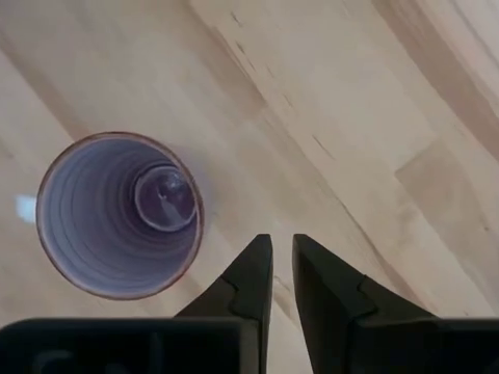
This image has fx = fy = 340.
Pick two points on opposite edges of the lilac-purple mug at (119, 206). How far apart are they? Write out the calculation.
Real size ≈ 8.4 cm
Edge pixels: (119, 132), (119, 299)
Size in pixels = 299 - 132 = 167 px
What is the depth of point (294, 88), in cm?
26.6
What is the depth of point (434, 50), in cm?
26.4
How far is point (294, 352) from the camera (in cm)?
28.2
